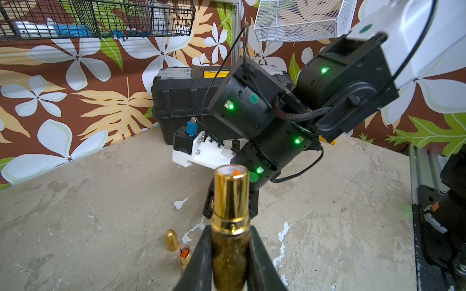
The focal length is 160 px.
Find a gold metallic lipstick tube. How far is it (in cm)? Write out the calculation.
Pixel: (230, 217)
Endpoints: (212, 227), (249, 227)
Apparent size = 249 - 212 = 37 px
Real size: about 1.8 cm
Distance from the camera = focal length * real size / apparent size = 160 * 1.8 / 37 = 7.8 cm
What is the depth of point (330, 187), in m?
0.389
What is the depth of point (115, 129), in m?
0.543
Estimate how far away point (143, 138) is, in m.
0.540
